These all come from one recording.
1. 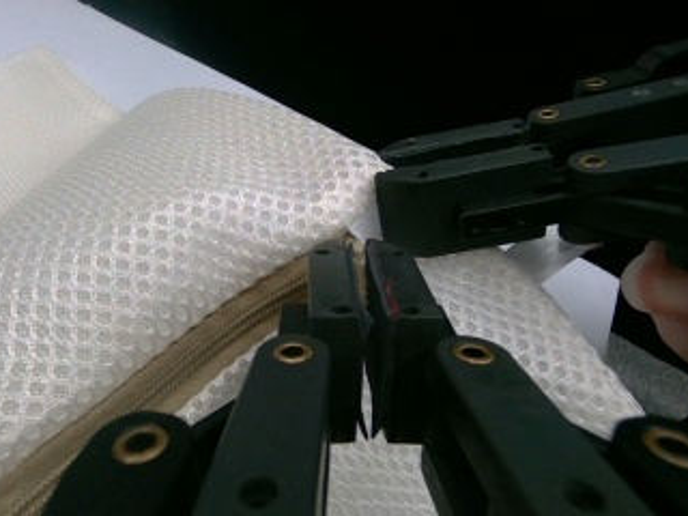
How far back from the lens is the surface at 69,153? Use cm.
23.1 centimetres.
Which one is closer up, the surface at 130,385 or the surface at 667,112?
The surface at 130,385.
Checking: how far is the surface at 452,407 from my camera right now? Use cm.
6.3 centimetres.
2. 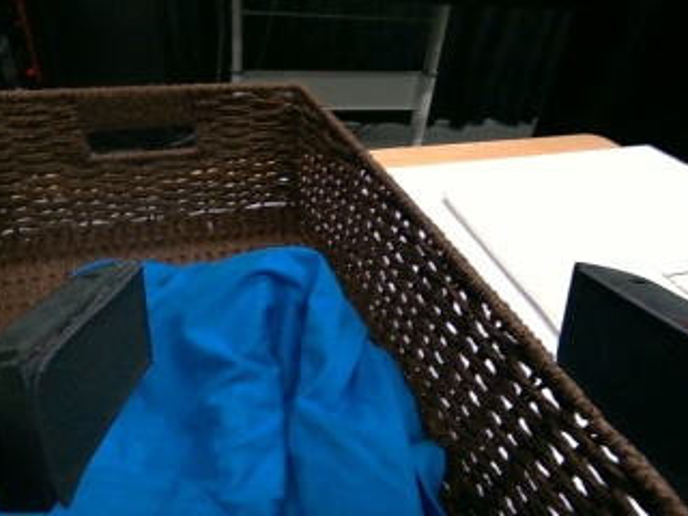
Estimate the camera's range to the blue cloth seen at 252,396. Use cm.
21.5 centimetres.
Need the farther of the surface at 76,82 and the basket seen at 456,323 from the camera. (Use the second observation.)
The surface at 76,82.
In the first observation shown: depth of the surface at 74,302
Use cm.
10.6 centimetres.
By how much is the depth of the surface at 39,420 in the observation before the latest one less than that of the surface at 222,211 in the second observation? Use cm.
31.3 centimetres.
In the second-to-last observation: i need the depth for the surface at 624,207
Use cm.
10.3 centimetres.
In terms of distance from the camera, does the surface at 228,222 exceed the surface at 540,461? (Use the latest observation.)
Yes.
